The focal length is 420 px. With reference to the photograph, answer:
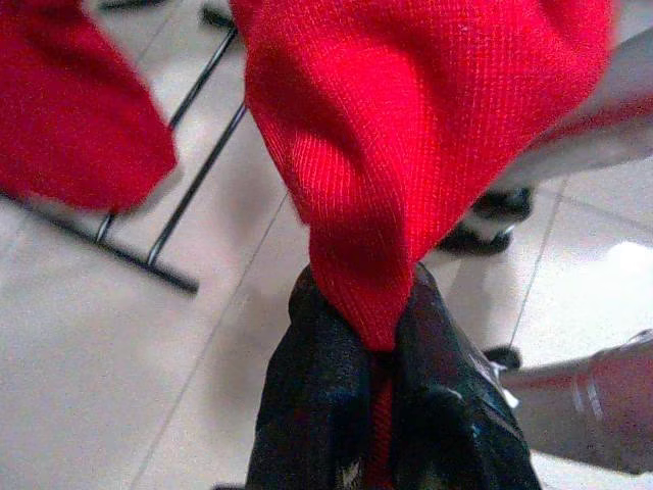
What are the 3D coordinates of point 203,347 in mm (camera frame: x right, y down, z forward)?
(-248, 195, 813)

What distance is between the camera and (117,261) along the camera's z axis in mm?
872

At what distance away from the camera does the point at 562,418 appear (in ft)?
1.070

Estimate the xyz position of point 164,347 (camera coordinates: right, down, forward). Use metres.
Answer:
(-0.326, 0.196, 0.817)

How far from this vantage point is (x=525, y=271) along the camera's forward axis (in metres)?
0.778

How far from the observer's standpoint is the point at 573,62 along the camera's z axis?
69 mm

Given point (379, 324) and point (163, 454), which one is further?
point (163, 454)

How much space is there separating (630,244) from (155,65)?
1107 mm

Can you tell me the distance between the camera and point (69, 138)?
0.606 meters

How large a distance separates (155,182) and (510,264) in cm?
69.4

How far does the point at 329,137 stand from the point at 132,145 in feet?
2.372

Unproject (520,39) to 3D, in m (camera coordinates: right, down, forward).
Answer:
(0.029, -0.032, 0.062)

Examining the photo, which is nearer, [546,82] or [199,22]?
[546,82]

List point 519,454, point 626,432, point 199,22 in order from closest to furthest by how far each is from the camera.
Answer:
point 519,454, point 626,432, point 199,22

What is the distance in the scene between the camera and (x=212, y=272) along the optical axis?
852mm

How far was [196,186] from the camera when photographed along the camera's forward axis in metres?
0.905

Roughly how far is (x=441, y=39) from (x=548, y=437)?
0.374 m

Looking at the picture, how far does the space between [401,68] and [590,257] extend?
0.861 m

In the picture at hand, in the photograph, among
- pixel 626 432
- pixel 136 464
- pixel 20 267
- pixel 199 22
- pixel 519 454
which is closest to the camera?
pixel 519 454

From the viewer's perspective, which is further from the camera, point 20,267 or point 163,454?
point 20,267

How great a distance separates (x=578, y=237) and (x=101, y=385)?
96.5 centimetres

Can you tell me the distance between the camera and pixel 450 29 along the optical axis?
0.061 metres

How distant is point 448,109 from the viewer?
0.065m
